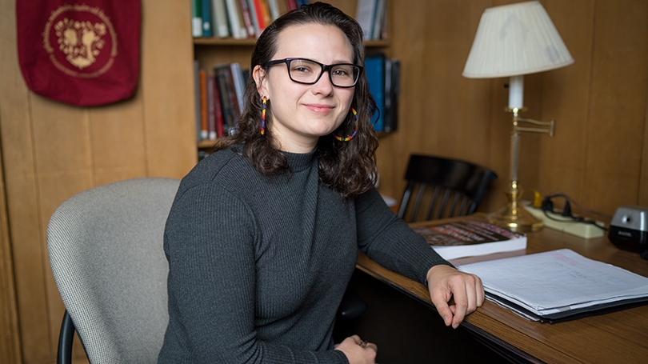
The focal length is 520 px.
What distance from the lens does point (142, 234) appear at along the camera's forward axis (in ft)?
3.97

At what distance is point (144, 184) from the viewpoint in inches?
49.9

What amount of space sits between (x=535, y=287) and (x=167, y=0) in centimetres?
178

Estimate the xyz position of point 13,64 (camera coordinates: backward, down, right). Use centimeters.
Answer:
(-193, -44, -116)

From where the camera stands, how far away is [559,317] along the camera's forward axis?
0.89 m

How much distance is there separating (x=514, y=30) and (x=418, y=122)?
1.12 metres

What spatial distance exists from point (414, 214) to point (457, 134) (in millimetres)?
408

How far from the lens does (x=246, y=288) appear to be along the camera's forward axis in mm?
906

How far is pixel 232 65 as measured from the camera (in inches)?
91.0

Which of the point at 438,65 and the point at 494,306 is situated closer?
the point at 494,306

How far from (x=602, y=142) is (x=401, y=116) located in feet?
3.99

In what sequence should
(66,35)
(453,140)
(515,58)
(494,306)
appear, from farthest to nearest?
(453,140), (66,35), (515,58), (494,306)

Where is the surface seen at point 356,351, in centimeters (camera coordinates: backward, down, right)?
(-106, 34, 7)

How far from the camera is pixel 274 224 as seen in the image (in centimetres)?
100

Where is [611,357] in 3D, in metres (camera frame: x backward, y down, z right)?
(-0.78, 0.26, 0.43)

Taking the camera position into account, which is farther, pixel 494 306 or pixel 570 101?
pixel 570 101

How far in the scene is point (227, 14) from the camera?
2301 mm

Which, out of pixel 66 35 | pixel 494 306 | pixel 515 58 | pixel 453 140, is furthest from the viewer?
pixel 453 140

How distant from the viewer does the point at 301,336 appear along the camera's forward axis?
1110 mm

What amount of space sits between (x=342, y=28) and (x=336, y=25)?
2 centimetres

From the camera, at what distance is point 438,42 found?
2.36 meters

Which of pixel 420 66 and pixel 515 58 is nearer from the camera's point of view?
pixel 515 58

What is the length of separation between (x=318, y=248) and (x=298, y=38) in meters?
0.43
